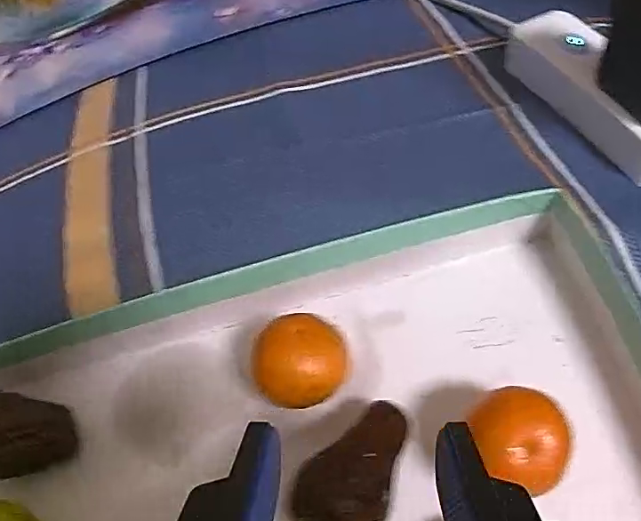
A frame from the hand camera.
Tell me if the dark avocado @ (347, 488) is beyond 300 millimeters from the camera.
no
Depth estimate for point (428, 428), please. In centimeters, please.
19.0 centimeters
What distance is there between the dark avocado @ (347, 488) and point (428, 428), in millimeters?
49 millimeters
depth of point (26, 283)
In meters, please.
0.250 meters
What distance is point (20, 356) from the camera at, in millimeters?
209 millimeters
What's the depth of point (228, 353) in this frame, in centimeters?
21.8 centimeters
